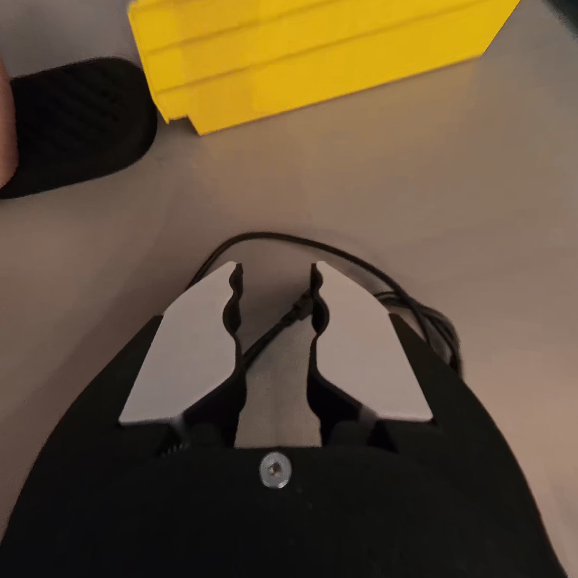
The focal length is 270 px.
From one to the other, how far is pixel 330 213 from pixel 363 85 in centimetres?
12.6

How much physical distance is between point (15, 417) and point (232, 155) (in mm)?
257

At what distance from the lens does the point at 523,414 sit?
175mm

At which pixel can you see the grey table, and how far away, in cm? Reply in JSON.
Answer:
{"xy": [96, 290], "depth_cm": 20.9}

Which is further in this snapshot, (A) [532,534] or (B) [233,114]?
(B) [233,114]

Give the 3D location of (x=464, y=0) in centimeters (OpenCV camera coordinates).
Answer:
(12.2, -20.3, 18.9)

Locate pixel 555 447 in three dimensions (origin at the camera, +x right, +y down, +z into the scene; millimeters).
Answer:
(158, 94, 171)

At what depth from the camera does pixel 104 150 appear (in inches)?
8.79

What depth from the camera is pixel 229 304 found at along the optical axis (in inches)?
3.90

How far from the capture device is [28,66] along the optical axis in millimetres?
274

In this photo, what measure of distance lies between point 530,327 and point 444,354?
0.061 meters

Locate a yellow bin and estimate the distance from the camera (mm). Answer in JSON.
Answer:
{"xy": [306, 34], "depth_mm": 179}

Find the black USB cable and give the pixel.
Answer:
[334,247]

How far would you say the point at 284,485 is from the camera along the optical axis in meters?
0.051

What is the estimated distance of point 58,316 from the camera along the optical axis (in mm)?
205

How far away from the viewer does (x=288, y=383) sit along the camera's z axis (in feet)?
0.611

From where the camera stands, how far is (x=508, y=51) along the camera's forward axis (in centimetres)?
24.4

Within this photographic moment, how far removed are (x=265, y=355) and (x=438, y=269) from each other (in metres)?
0.139

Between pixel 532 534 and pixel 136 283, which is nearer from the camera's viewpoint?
pixel 532 534

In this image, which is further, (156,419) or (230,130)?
(230,130)
